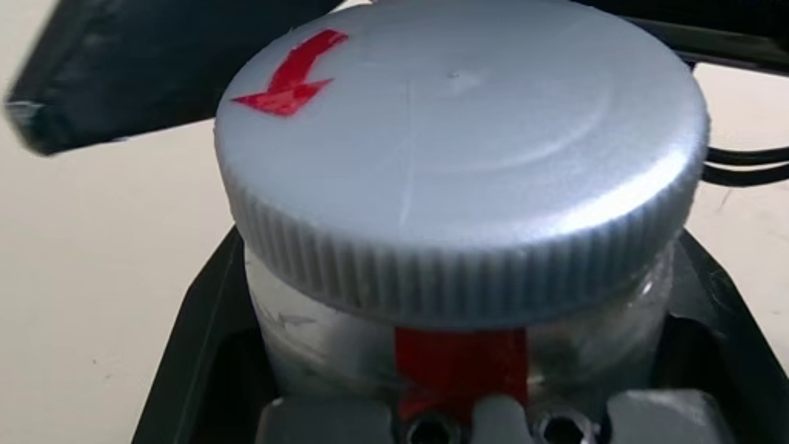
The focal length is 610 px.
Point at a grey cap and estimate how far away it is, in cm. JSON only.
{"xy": [464, 158], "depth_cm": 6.4}
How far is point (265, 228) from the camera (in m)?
0.063
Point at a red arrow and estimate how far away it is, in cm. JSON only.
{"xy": [285, 96], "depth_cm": 7.5}
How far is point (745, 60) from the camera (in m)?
0.105
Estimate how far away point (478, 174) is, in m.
0.062
